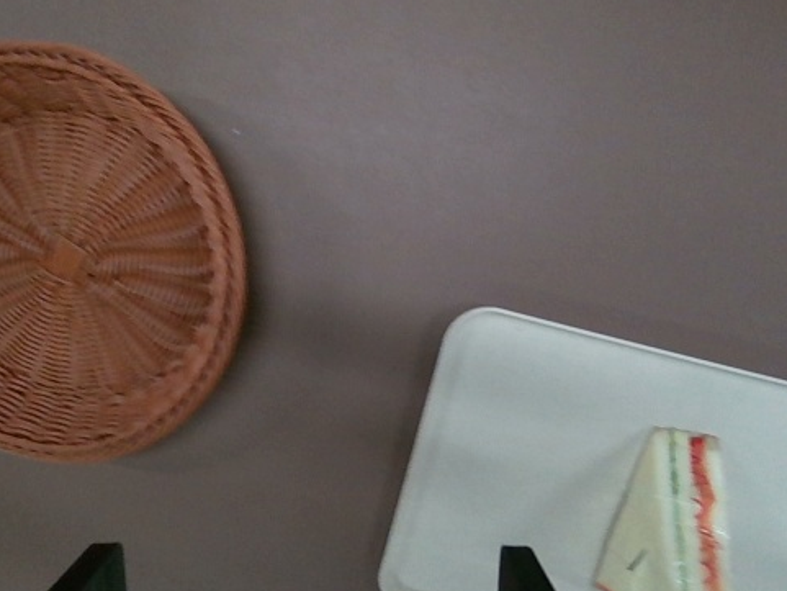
How far is the tray @ (540,415) displaced sideways from the gripper fingers?
Answer: Right by 0.150 meters
What forward distance along the tool axis separates the fingertips from the round reddish-brown wicker basket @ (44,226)?
Answer: Roughly 0.335 meters
The round reddish-brown wicker basket: left or right of the hand?
Answer: Left
By how much should the gripper move forward to bring its tips level with the tray @ (540,415)?
Answer: Roughly 0.320 meters
Please report the up or down distance, in the wrist camera image, between the gripper's pointing line and the round reddish-brown wicker basket.
Answer: Up by 0.091 meters
